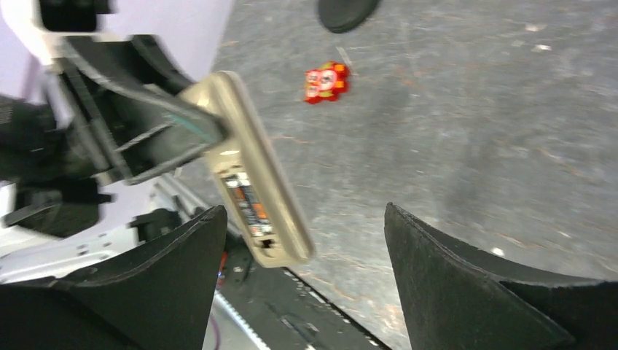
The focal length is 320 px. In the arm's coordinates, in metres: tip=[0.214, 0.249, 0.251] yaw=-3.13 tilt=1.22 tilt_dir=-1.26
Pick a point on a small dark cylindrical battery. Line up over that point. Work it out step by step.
Small dark cylindrical battery: pixel (245, 198)
Spot straight below the gripper: (450, 232)
Error right in the image ≈ -0.061 m
Error up in the image ≈ 0.015 m
Image right, in the arm's axes = (cos(yaw), sin(yaw)) = (cos(-3.13), sin(-3.13)) = (-1.000, -0.012)
Image up, in the arm's axes = (-sin(yaw), cos(yaw)) = (0.012, -1.000)
Move = error right × image right + error up × image up = -0.061 × (-1.000, -0.012) + 0.015 × (0.012, -1.000) = (0.061, -0.014) m
Goal = tip + move = (0.214, 0.249) + (0.061, -0.014) = (0.275, 0.235) m
Length of the move = √(0.061² + (-0.014)²) = 0.063 m
Lined up before the move (within 0.02 m)? 0.063 ≥ 0.02, so no
